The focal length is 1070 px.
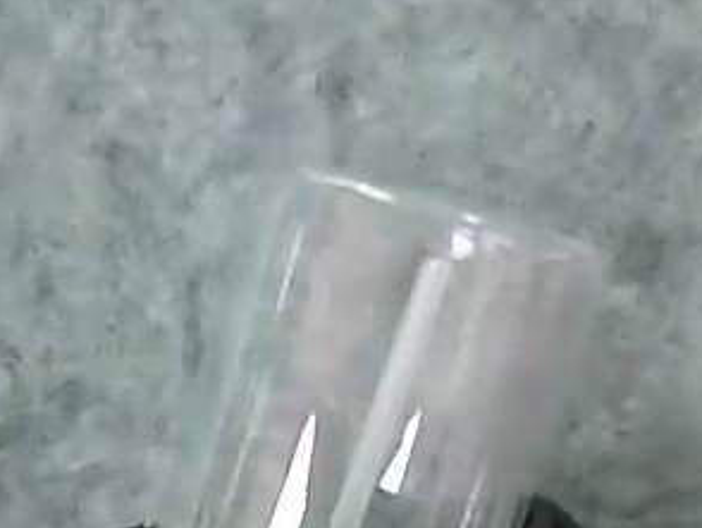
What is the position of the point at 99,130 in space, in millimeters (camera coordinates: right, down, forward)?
(-38, -20, 165)

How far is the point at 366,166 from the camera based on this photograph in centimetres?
15.7

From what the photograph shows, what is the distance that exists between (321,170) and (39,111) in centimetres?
4.5

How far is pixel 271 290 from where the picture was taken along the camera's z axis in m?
0.155

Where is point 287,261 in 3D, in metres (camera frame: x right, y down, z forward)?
(-0.009, 0.000, 0.155)

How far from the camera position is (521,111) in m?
0.155

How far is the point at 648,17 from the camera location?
154mm

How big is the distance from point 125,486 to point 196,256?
1.40 inches

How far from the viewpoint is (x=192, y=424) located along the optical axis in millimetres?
156

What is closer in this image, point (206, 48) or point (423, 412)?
point (423, 412)

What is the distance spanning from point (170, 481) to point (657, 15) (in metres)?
0.095

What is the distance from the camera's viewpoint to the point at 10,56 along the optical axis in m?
0.168

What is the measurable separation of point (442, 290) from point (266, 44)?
0.160 ft

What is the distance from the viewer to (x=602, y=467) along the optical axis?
5.76 inches

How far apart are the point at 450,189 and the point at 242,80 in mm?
35

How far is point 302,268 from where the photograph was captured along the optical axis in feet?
0.501

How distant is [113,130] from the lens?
16.4 centimetres

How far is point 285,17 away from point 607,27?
0.046 metres

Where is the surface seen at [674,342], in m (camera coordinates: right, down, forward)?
(0.044, 0.011, 0.147)
